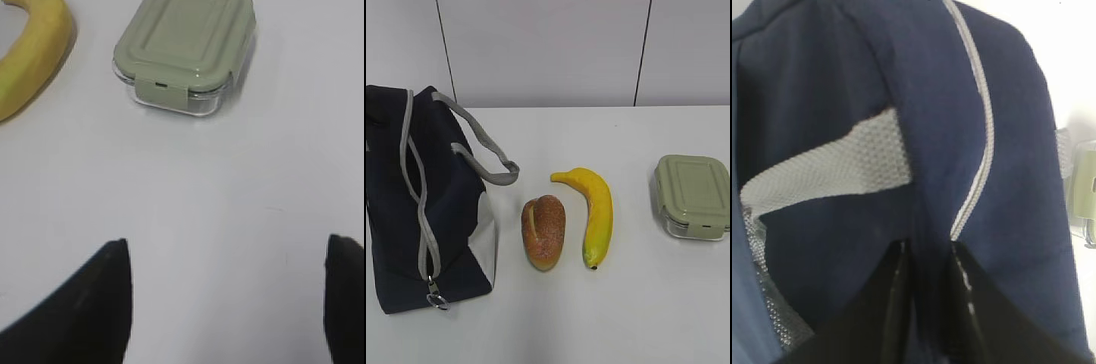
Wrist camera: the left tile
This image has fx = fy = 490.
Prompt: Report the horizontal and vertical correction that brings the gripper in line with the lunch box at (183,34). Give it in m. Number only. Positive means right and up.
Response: [-0.034, 0.003]

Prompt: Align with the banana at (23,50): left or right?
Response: left

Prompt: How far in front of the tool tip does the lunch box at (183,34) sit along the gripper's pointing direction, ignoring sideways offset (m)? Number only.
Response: 0.344

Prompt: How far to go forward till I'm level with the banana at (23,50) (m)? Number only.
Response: 0.351

